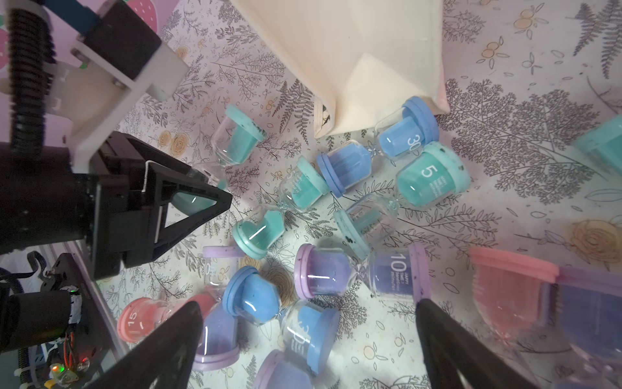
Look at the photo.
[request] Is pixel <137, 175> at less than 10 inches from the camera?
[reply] Yes
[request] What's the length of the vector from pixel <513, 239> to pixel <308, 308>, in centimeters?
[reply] 16.8
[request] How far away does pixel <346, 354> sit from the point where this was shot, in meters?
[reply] 0.189
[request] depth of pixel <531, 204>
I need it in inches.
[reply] 6.6
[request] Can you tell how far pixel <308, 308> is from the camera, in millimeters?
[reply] 182
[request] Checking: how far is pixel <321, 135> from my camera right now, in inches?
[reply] 9.7
